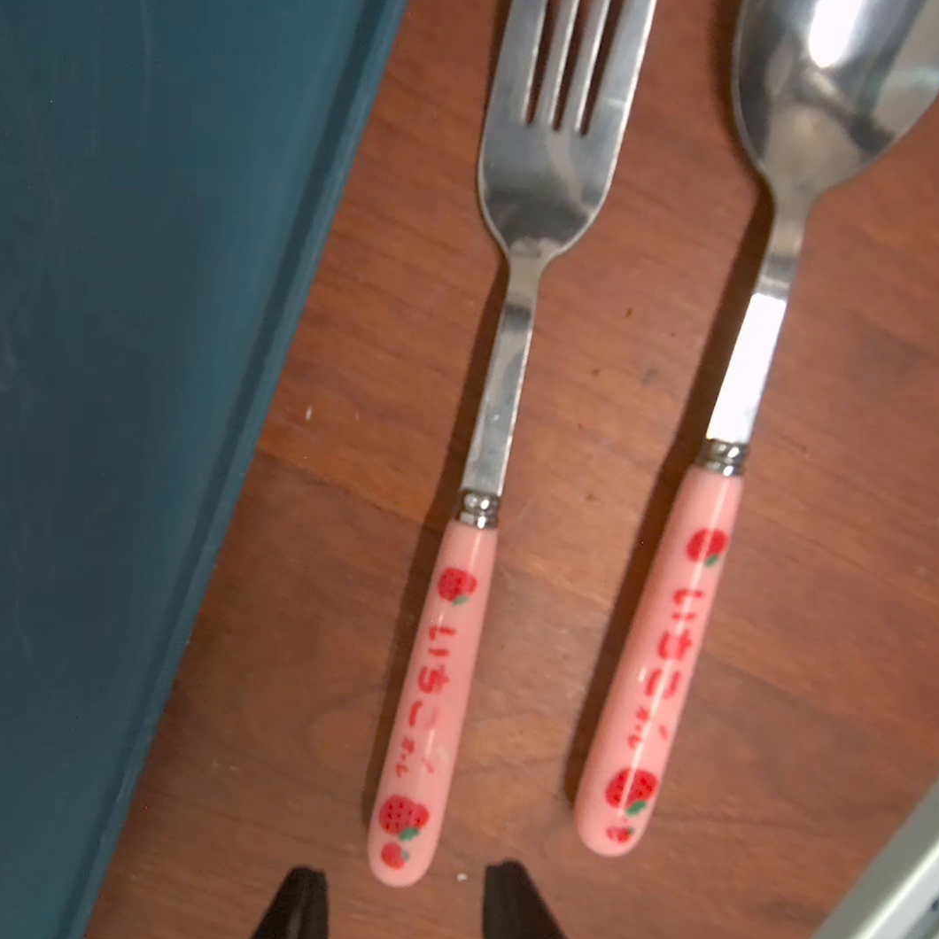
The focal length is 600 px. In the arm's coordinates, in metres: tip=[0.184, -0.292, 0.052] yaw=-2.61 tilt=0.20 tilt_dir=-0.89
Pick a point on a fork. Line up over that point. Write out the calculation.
Fork: pixel (556, 125)
Where the gripper would land: (417, 757)
Offset right in the image ≈ 0.025 m
Offset up in the image ≈ 0.111 m
Image right, in the arm's axes = (cos(yaw), sin(yaw)) = (cos(-2.61), sin(-2.61)) = (-0.862, -0.507)
Image up, in the arm's axes = (-sin(yaw), cos(yaw)) = (0.507, -0.862)
Move = offset right × image right + offset up × image up = 0.025 × (-0.862, -0.507) + 0.111 × (0.507, -0.862) = (0.035, -0.108) m
Goal = tip + move = (0.184, -0.292) + (0.035, -0.108) = (0.219, -0.400) m
Length of the move = √(0.035² + (-0.108)²) = 0.114 m
Already lined up (within 0.02 m)? 0.114 ≥ 0.02, so no
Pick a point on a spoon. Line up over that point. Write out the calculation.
Spoon: pixel (845, 66)
Where the gripper would land: (417, 757)
Offset right in the image ≈ 0.070 m
Offset up in the image ≈ 0.117 m
Image right, in the arm's axes = (cos(yaw), sin(yaw)) = (cos(-2.61), sin(-2.61)) = (-0.862, -0.507)
Image up, in the arm's axes = (-sin(yaw), cos(yaw)) = (0.507, -0.862)
Move = offset right × image right + offset up × image up = 0.070 × (-0.862, -0.507) + 0.117 × (0.507, -0.862) = (-0.001, -0.136) m
Goal = tip + move = (0.184, -0.292) + (-0.001, -0.136) = (0.183, -0.428) m
Length of the move = √((-0.001)² + (-0.136)²) = 0.136 m
Already lined up (within 0.02 m)? 0.136 ≥ 0.02, so no
